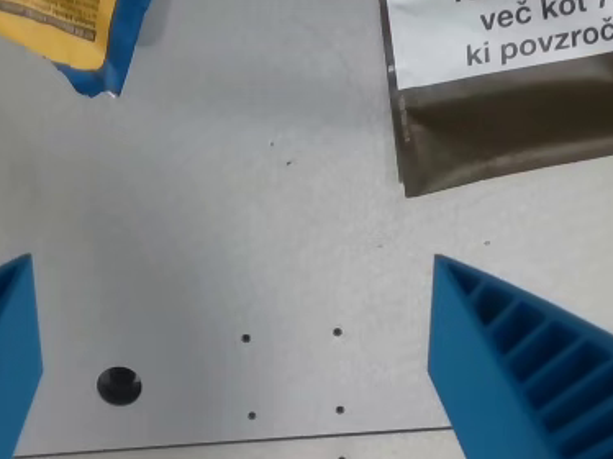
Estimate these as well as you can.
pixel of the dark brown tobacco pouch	(x=571, y=27)
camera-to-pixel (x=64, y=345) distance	15 inches
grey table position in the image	(x=251, y=190)
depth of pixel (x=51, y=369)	15 inches
